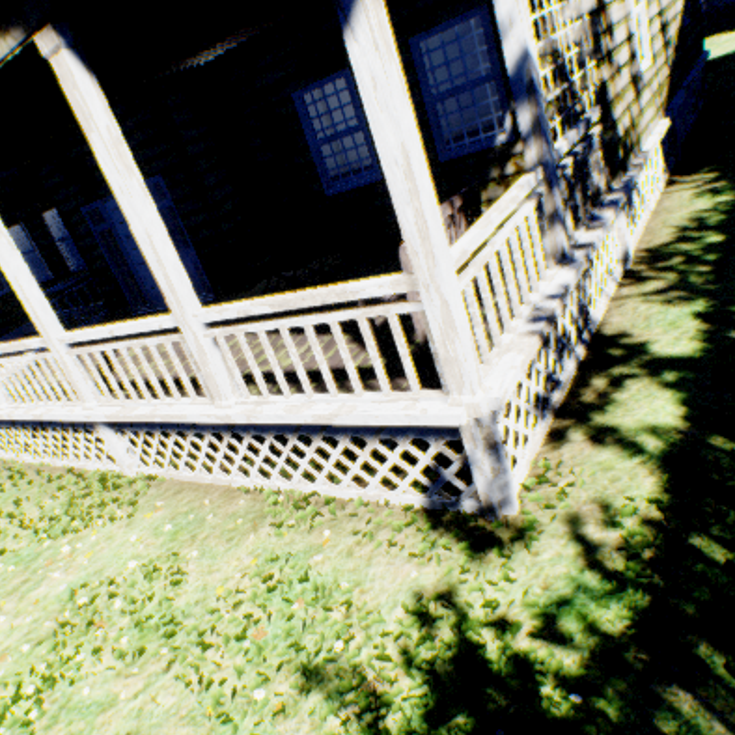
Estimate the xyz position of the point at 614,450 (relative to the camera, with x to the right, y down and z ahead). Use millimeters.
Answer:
(1992, 704, 5209)

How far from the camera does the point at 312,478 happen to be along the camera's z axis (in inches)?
241

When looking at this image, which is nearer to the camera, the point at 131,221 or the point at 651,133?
the point at 131,221

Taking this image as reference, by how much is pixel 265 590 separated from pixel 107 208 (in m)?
8.70

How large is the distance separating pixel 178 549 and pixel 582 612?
3766 millimetres

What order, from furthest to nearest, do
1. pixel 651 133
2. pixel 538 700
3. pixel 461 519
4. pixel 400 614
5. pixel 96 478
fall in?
pixel 651 133 > pixel 96 478 > pixel 461 519 > pixel 400 614 > pixel 538 700

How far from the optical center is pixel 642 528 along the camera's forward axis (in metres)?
4.37

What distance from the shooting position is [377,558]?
190 inches

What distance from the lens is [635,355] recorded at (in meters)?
6.46

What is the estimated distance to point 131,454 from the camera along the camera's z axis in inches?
292

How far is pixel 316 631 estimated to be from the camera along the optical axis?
4258mm

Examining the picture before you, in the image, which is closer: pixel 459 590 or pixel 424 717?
pixel 424 717

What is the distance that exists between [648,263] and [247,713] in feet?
24.0

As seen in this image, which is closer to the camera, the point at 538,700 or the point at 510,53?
the point at 538,700

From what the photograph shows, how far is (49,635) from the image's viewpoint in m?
5.11

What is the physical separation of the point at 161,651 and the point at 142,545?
1.64m

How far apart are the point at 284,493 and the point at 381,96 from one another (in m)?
3.94

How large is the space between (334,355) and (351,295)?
6.35 feet

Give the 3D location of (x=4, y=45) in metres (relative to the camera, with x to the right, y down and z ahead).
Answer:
(-2.96, -2.61, 4.66)

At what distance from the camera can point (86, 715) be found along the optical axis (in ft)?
13.6

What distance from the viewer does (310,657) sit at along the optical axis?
4096mm

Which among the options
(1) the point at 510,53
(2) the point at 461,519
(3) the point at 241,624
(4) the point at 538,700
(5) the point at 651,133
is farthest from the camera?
(5) the point at 651,133

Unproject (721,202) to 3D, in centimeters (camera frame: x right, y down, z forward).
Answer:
(498, -233, 954)
